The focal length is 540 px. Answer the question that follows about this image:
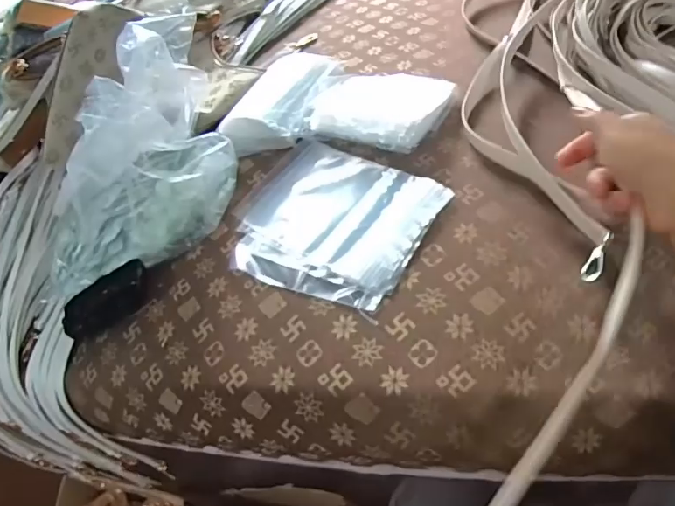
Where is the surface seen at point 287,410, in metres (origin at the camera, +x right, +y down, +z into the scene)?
(-0.043, 0.123, 0.419)

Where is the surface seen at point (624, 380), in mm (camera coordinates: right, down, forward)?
(199, 87, 330)

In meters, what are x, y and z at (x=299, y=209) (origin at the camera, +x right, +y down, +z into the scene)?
(-0.039, -0.044, 0.536)

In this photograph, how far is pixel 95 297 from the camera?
55.0cm

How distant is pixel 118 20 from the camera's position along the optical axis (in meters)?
0.652

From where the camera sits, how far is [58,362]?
20.73 inches

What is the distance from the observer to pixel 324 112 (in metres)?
0.575

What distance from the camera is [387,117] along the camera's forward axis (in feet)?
1.766

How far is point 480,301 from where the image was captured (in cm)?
40.8

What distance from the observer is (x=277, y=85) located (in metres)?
0.644

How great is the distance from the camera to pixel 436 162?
0.522 m

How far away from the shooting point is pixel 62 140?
25.00 inches
